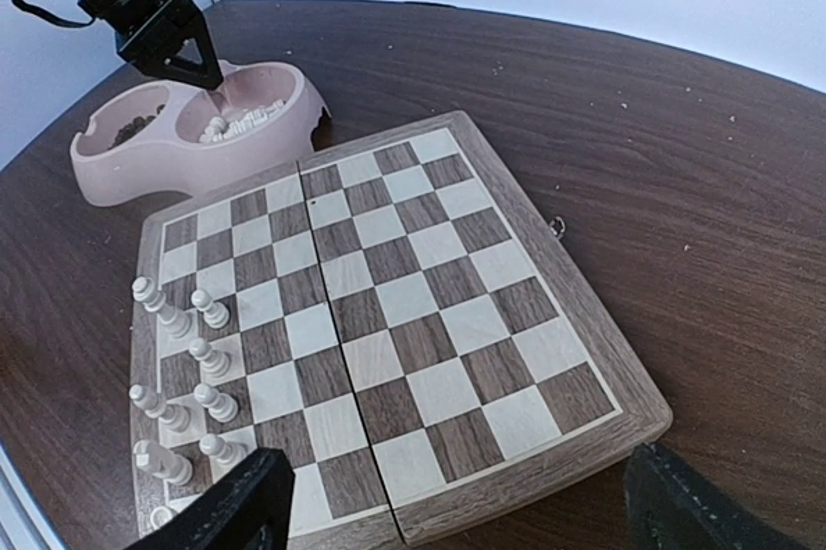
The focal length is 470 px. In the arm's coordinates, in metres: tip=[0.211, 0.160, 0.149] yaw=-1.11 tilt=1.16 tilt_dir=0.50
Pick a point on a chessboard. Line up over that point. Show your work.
Chessboard: at (440, 374)
Going straight down, the gripper lands at: (483, 535)
Error right in the image: about -0.019 m
Error up in the image: about 0.081 m
Image right, in the arm's axes = (cos(yaw), sin(yaw)) = (cos(-1.11), sin(-1.11)) = (0.445, -0.896)
Image up, in the arm's axes = (-sin(yaw), cos(yaw)) = (0.896, 0.445)
Move = error right * image right + error up * image up = -0.019 * (0.445, -0.896) + 0.081 * (0.896, 0.445) = (0.064, 0.053) m
Target = tip + move = (0.211, 0.160) + (0.064, 0.053) = (0.275, 0.213) m
Distance to move = sqrt(0.064^2 + 0.053^2) = 0.083 m
Lined up before the move (within 0.02 m)? 0.083 >= 0.02, so no
